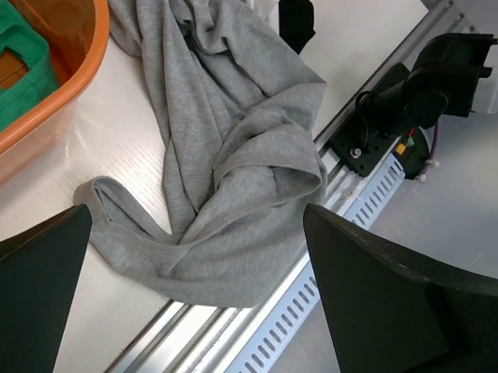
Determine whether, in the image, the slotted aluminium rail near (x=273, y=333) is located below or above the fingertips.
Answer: below
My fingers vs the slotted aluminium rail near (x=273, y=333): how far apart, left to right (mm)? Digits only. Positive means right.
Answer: +81
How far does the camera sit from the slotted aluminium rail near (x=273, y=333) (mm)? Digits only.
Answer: 400
